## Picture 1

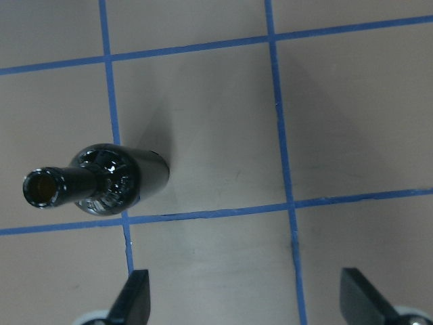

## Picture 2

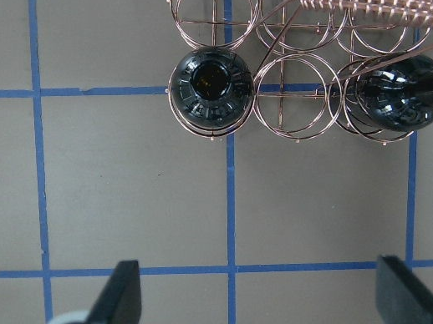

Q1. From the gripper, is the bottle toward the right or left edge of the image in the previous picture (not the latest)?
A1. left

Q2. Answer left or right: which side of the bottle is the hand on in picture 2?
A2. left

